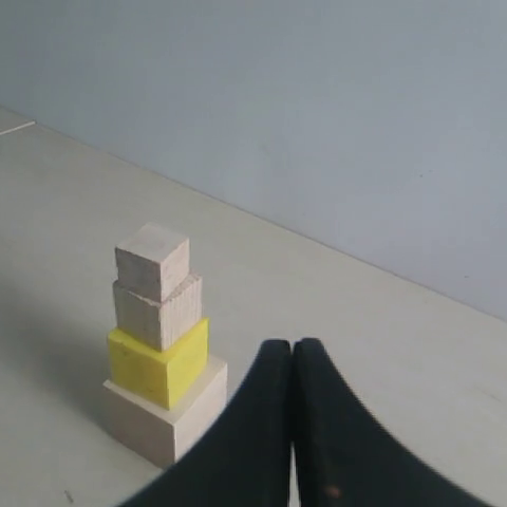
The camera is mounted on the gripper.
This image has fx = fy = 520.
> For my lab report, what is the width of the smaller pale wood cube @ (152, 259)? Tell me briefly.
6.0 centimetres, roughly.
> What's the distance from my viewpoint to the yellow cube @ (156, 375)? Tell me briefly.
42.6 centimetres, roughly.
